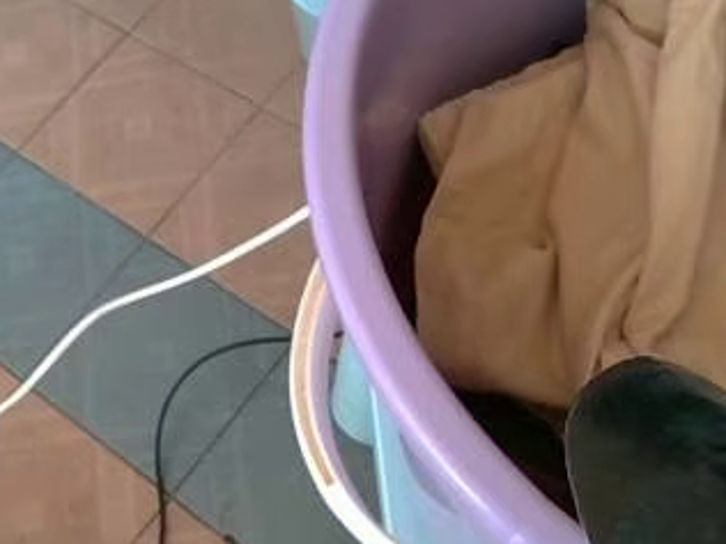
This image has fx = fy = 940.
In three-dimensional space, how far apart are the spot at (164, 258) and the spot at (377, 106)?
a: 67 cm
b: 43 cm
a

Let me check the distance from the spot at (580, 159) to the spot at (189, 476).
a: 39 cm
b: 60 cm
b

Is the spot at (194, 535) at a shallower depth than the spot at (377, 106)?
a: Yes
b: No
b

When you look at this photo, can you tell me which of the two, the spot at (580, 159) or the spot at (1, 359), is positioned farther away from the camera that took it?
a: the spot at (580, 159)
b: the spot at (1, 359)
b

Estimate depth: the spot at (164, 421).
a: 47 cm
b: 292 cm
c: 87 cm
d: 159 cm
c

